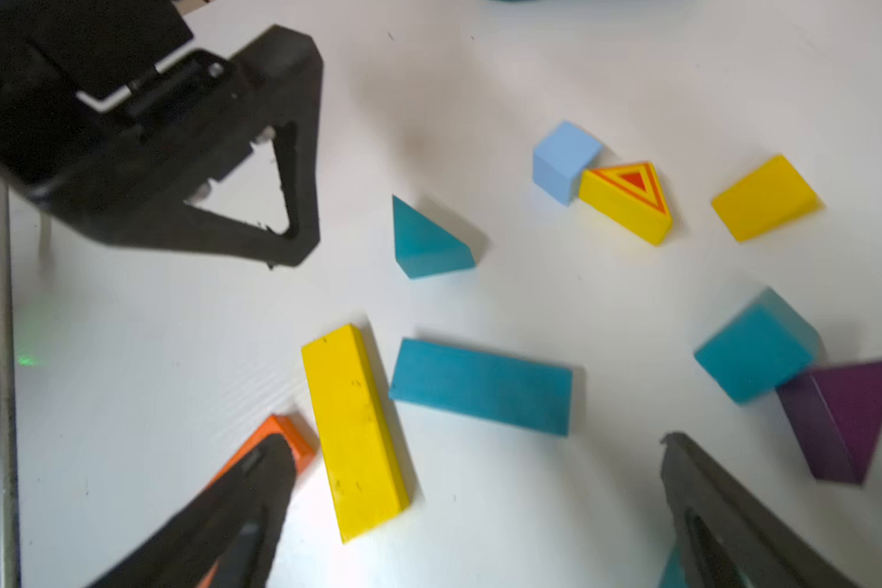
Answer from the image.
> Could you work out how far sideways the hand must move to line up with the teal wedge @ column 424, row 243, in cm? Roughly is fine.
Left 3 cm
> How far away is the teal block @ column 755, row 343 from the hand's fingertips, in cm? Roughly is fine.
16 cm
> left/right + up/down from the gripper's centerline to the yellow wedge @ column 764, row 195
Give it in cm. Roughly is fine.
Right 16 cm, up 1 cm
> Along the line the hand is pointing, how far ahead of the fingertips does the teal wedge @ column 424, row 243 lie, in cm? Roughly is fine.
14 cm
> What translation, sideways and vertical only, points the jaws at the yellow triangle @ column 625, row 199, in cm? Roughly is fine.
Right 9 cm, up 1 cm
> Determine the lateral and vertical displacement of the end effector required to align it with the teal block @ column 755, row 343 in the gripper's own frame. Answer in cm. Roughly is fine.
Right 13 cm, down 4 cm
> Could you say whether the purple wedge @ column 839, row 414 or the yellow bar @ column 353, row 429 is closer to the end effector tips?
The yellow bar
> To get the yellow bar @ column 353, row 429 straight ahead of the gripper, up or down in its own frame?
Down
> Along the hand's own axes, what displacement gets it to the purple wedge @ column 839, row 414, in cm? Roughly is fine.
Right 15 cm, down 5 cm, forward 5 cm
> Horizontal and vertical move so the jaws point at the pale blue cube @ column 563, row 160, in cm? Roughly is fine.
Right 5 cm, up 2 cm
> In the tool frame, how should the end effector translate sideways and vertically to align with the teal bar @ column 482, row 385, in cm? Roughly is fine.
Right 1 cm, down 6 cm
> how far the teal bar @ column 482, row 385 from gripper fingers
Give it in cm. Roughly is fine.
10 cm
